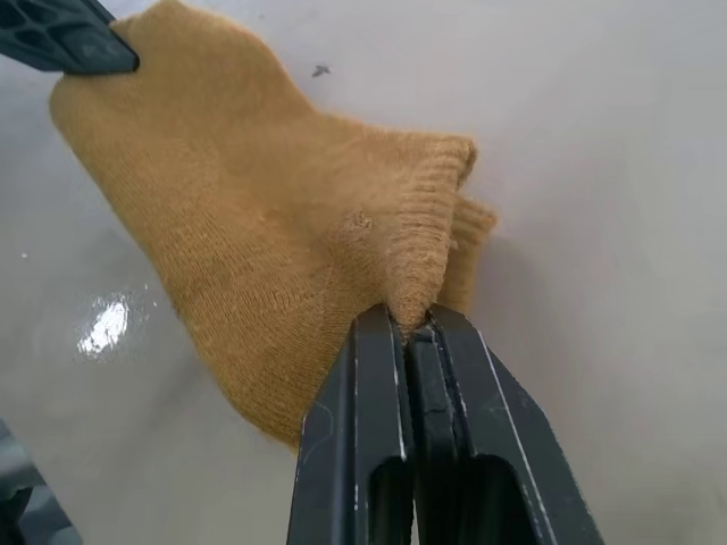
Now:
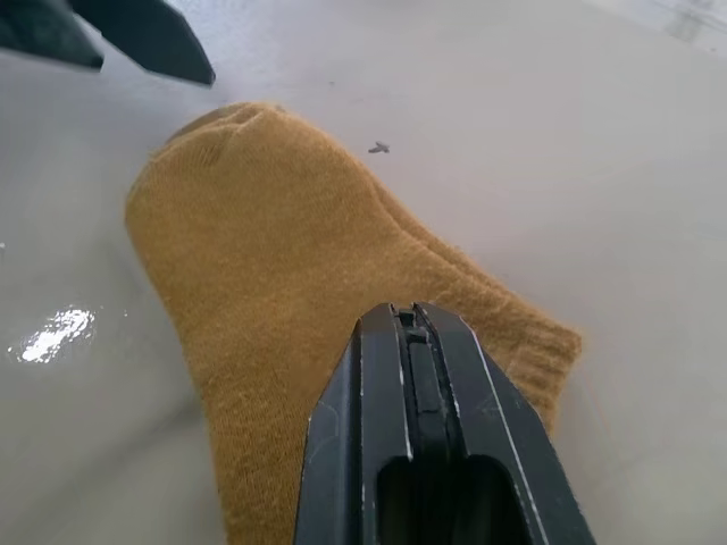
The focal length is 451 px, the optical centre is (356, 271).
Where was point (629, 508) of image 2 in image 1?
[581, 324]
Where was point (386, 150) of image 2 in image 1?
[328, 70]
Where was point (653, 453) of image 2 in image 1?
[598, 277]
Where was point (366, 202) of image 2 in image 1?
[311, 131]
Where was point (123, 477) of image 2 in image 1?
[184, 403]
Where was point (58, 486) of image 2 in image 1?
[140, 421]
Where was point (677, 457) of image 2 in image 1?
[618, 275]
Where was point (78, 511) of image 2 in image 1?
[161, 434]
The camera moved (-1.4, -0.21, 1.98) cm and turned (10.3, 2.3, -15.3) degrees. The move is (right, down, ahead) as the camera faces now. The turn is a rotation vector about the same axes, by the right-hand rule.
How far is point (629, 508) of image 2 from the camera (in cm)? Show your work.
Match in image 1: (581, 324)
Lens distortion: small
With the camera's turn undone = (581, 324) rotated by (-10.3, -2.3, 15.3) degrees = (536, 464)
Shift in x = 536 − 629 = -93 px
Pixels from centre = 536 − 356 = 180 px
Depth = (focal length × move right − pixels from centre × move ahead) ÷ shift = (451 × (-1.4) − 180 × 1.98) ÷ (-93) = (-631.4 − 356.4) ÷ (-93) = -987.8 ÷ (-93) = 10.6 cm
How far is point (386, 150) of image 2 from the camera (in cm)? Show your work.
Match in image 1: (328, 70)
Lens distortion: small
With the camera's turn undone = (328, 70) rotated by (-10.3, -2.3, 15.3) degrees = (353, 157)
Shift in x = 353 − 386 = -33 px
Pixels from centre = 353 − 356 = -3 px
Depth = (focal length × move right − pixels from centre × move ahead) ÷ shift = (451 × (-1.4) − (-3) × 1.98) ÷ (-33) = (-631.4 − (-5.94)) ÷ (-33) = -625.46 ÷ (-33) = 19.0 cm
